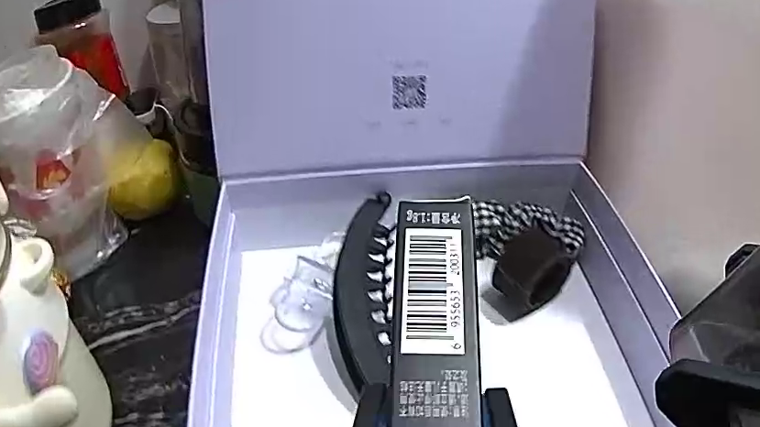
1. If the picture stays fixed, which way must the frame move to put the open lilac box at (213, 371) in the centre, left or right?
left
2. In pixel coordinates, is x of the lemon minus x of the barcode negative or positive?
negative
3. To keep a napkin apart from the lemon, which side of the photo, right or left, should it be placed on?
right
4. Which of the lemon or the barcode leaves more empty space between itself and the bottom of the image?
the lemon
